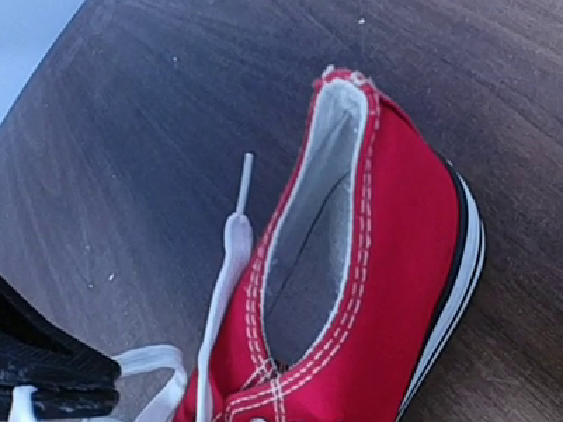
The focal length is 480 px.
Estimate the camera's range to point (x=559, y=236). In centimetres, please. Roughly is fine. I'd say 14 cm.
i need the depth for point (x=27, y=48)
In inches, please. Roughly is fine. It's 20 in away.
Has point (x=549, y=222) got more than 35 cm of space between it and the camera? no
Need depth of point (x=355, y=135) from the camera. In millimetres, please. It's roughly 119 mm from the lens.
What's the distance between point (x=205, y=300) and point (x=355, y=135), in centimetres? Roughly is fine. 13 cm or so.
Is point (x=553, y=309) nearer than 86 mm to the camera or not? no
